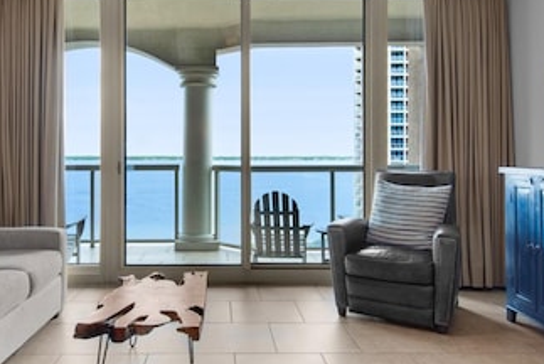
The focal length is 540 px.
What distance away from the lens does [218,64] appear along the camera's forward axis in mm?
4715

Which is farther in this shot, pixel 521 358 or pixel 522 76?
pixel 522 76

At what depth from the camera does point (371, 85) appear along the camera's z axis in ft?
15.6

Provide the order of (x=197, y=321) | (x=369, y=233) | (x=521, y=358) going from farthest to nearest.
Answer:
(x=369, y=233)
(x=521, y=358)
(x=197, y=321)

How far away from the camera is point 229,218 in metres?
4.84

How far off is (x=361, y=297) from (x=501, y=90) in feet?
7.26

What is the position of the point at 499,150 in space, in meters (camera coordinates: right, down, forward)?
(1.86, -0.27, 4.70)

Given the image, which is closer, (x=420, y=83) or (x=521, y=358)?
(x=521, y=358)

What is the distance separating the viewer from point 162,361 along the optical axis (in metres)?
2.97

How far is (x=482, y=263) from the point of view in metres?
4.70

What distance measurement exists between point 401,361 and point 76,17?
371 centimetres

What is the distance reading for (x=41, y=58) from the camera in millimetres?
4296

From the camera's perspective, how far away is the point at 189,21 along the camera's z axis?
4.68 metres

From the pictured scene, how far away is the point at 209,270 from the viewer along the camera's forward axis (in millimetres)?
4743

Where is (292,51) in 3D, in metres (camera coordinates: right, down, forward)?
(0.17, -1.17, 4.76)

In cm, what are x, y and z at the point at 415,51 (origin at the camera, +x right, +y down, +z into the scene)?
(123, -115, 480)

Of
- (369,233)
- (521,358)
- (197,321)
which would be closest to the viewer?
(197,321)

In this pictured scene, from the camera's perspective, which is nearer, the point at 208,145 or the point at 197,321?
the point at 197,321

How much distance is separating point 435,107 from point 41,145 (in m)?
3.33

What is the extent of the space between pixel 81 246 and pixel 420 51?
3.43 metres

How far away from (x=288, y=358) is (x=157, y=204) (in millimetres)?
2218

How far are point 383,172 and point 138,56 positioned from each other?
230cm

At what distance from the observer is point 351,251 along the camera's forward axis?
3890 millimetres
